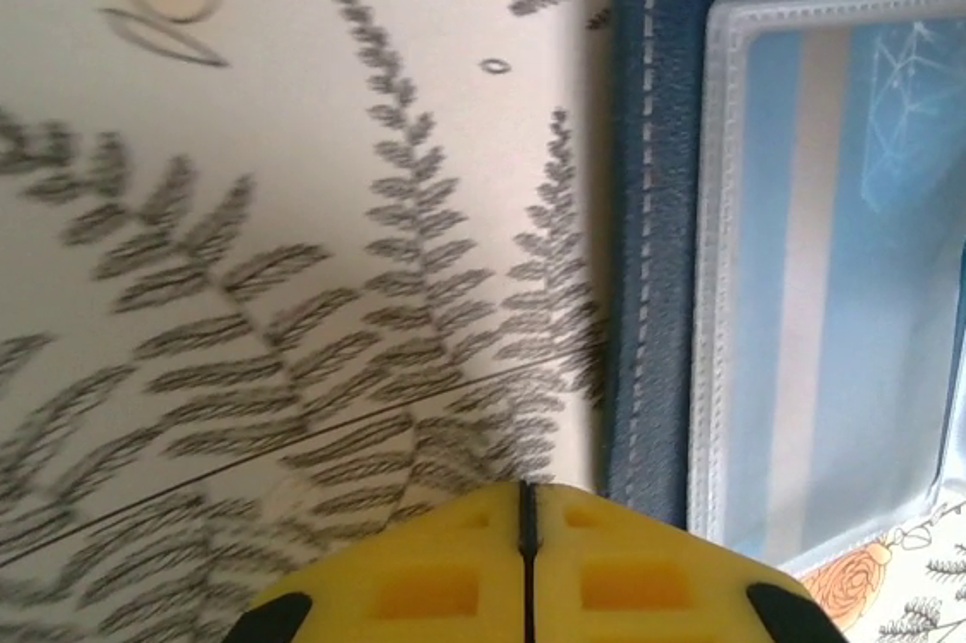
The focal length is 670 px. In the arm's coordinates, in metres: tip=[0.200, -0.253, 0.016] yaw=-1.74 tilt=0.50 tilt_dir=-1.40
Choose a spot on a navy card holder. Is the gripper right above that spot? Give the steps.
Navy card holder: at (647, 199)
Going straight down, the gripper lands at: (516, 500)
Gap right in the image: about 0.015 m
Gap up in the image: about 0.044 m
Image right, in the arm's axes = (cos(yaw), sin(yaw)) = (cos(-1.74), sin(-1.74)) = (-0.168, -0.986)
Image up, in the arm's axes = (-sin(yaw), cos(yaw)) = (0.986, -0.168)
Move = gap right * image right + gap up * image up = 0.015 * (-0.168, -0.986) + 0.044 * (0.986, -0.168) = (0.041, -0.022) m
Goal = tip + move = (0.200, -0.253) + (0.041, -0.022) = (0.241, -0.275) m
Length of the move = sqrt(0.041^2 + (-0.022)^2) = 0.047 m
Lined up (within 0.02 m)? 0.047 >= 0.02, so no
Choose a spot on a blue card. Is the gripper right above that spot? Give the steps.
Blue card: at (853, 252)
Going straight down, the gripper lands at: (516, 500)
Gap right in the image: about 0.051 m
Gap up in the image: about 0.033 m
Image right, in the arm's axes = (cos(yaw), sin(yaw)) = (cos(-1.74), sin(-1.74)) = (-0.168, -0.986)
Image up, in the arm's axes = (-sin(yaw), cos(yaw)) = (0.986, -0.168)
Move = gap right * image right + gap up * image up = 0.051 * (-0.168, -0.986) + 0.033 * (0.986, -0.168) = (0.024, -0.056) m
Goal = tip + move = (0.200, -0.253) + (0.024, -0.056) = (0.224, -0.309) m
Length of the move = sqrt(0.024^2 + (-0.056)^2) = 0.061 m
Lined up (within 0.02 m)? 0.061 >= 0.02, so no
